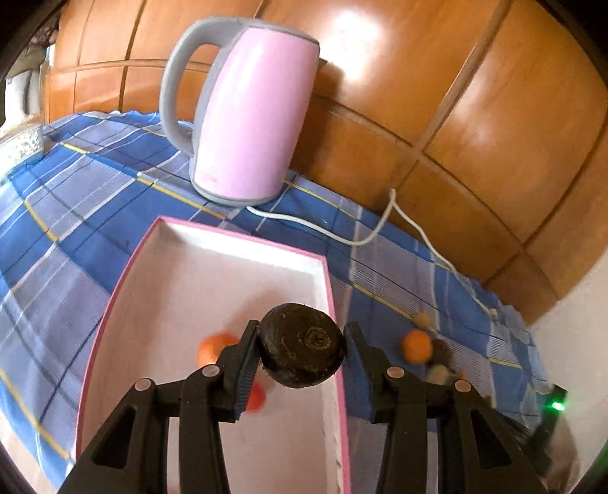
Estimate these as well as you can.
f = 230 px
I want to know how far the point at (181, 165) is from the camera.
323 mm.
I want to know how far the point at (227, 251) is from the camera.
241 mm.
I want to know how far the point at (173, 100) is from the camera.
188 mm.
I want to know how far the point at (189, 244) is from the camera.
229 mm.
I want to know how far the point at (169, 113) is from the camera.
197 mm.
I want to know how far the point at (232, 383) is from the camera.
70 mm.
